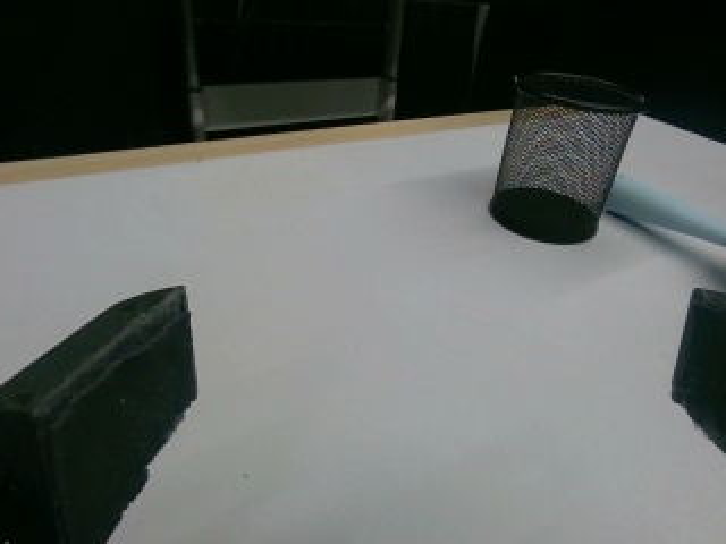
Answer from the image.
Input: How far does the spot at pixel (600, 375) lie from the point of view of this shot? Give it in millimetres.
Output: 242 mm.
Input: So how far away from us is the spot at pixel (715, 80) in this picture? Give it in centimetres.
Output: I'd say 111 cm.
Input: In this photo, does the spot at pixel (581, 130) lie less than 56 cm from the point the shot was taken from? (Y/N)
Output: Y
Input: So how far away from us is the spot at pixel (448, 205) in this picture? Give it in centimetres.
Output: Estimated at 38 cm.
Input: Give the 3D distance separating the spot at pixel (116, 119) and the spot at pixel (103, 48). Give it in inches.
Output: It's about 7 in.
